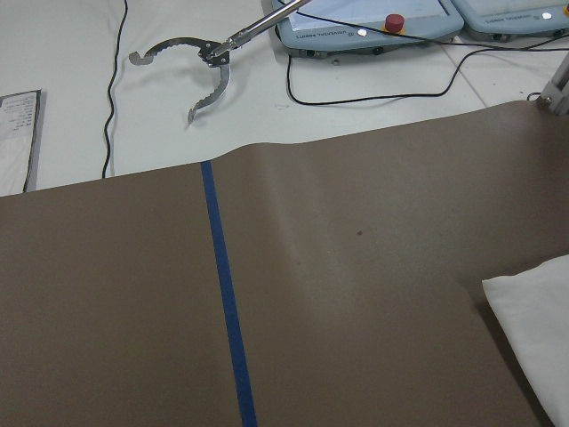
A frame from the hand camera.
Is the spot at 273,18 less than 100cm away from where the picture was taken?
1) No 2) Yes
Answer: 2) Yes
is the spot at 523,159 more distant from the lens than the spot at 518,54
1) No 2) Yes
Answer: 1) No
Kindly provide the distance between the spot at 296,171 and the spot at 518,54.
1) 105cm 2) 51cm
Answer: 2) 51cm
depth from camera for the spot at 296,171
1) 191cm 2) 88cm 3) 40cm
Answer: 3) 40cm
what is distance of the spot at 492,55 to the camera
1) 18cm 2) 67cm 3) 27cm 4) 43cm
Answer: 2) 67cm
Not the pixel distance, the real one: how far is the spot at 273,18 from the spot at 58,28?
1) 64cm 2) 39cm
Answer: 2) 39cm
